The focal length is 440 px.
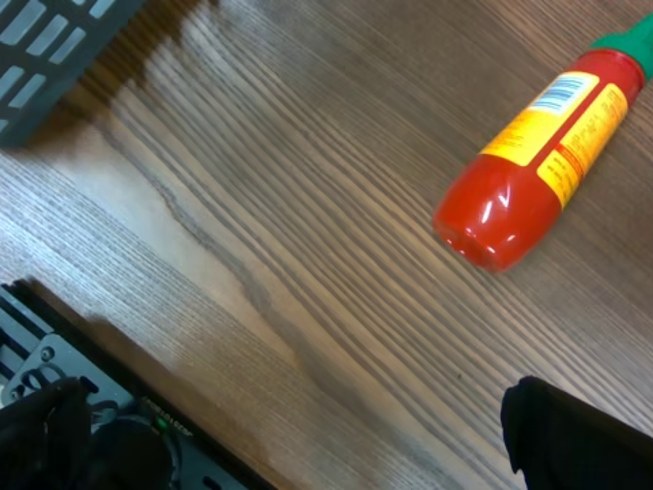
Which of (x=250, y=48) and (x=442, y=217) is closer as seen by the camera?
(x=442, y=217)

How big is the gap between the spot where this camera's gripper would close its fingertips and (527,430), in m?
0.048

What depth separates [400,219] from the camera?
313 millimetres

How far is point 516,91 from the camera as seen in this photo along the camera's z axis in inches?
12.04

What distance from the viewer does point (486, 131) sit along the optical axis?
308 mm

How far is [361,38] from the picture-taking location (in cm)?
30.2

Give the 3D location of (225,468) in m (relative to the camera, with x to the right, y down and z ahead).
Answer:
(-0.070, 0.154, 0.299)

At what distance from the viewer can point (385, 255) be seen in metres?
0.315

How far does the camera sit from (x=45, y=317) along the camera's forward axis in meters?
0.305

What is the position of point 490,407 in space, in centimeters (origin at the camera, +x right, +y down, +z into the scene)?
(11.9, 11.8, 32.5)

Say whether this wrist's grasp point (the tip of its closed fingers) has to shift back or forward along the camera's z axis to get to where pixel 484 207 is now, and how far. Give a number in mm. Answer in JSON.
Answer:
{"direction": "forward", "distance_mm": 165}

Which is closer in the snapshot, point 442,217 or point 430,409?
point 442,217

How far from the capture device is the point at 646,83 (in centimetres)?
27.5

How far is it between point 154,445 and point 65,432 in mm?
221

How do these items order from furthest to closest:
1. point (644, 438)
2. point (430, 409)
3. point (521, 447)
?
1. point (430, 409)
2. point (521, 447)
3. point (644, 438)

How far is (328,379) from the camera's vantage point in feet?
1.061

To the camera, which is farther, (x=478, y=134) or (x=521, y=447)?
(x=478, y=134)

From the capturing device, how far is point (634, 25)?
0.993ft

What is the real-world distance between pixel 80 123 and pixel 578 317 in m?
0.380

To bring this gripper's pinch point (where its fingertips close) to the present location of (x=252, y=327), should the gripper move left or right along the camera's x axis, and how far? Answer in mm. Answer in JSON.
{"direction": "left", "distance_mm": 48}

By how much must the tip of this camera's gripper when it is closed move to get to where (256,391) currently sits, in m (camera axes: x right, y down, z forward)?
(-0.046, 0.074, 0.229)

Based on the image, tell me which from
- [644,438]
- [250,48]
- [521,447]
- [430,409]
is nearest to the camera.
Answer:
[644,438]

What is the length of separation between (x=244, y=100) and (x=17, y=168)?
0.175 metres

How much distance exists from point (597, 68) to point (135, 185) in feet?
1.002

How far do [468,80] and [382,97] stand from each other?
59 mm

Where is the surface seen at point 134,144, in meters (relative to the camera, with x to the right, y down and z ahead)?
(-0.138, -0.071, 0.308)

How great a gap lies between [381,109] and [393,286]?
12.3cm
